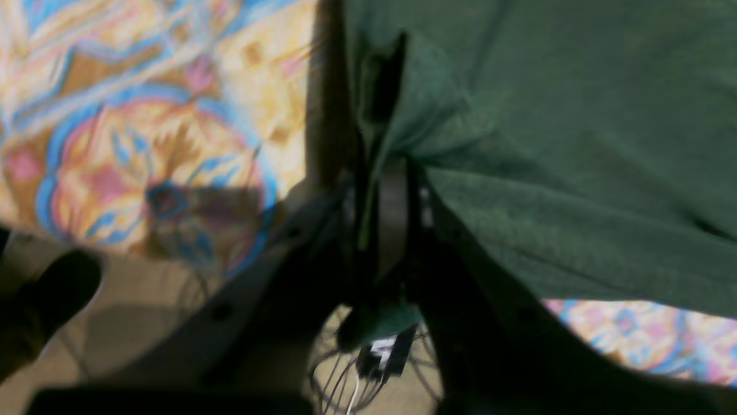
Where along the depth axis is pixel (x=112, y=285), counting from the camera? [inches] 33.3
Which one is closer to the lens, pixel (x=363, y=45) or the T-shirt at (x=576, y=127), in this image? pixel (x=363, y=45)
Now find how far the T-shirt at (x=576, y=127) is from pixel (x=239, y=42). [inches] 5.8
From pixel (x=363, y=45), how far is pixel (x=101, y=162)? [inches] 4.4
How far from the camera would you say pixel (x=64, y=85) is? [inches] 5.3
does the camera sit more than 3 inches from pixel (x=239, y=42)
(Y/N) Y
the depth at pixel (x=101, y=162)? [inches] 5.5
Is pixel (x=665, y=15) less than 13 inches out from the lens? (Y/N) Y
